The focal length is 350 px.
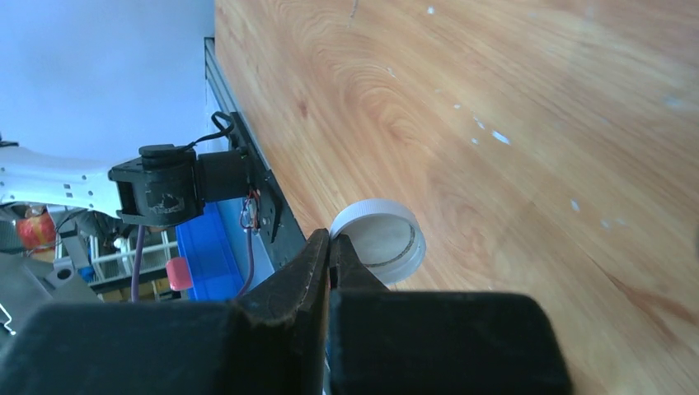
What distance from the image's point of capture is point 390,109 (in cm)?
20.3

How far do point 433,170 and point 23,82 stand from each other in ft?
2.217

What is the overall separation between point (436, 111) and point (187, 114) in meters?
0.652

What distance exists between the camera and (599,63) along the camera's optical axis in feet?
0.355

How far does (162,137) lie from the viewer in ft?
2.337

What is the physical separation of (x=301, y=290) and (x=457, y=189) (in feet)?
0.354

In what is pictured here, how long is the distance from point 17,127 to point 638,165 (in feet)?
2.633

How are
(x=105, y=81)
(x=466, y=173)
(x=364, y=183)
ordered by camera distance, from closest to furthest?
(x=466, y=173)
(x=364, y=183)
(x=105, y=81)

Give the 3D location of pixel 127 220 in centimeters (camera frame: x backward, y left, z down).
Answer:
(-40.2, 25.0, 2.8)

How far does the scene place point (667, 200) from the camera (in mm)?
99

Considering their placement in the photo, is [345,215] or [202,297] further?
[202,297]

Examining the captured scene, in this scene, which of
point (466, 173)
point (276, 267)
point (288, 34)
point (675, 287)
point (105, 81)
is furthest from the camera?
point (105, 81)

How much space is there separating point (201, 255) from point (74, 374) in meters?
0.688

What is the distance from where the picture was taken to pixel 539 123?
12.8 centimetres

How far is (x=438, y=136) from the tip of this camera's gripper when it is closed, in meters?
0.073

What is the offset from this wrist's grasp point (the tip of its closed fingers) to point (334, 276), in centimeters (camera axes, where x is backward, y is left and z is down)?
(5.5, -0.3, 0.4)

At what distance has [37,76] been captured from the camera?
54.7 centimetres

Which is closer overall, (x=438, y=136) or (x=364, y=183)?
(x=438, y=136)

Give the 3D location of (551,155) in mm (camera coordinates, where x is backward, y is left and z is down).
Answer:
(-126, -73, -14)

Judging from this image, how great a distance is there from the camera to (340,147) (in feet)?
0.852

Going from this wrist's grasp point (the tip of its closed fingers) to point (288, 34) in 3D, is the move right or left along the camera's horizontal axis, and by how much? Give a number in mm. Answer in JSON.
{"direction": "left", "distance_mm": 44}

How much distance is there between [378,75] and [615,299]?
15.6cm

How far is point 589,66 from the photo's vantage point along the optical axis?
4.36 inches

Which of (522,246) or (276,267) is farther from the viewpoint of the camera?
(276,267)

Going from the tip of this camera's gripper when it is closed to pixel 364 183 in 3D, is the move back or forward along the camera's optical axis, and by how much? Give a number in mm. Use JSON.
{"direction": "forward", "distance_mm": 91}

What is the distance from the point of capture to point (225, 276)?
649mm

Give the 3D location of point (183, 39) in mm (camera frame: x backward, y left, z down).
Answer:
(-601, 278, -267)
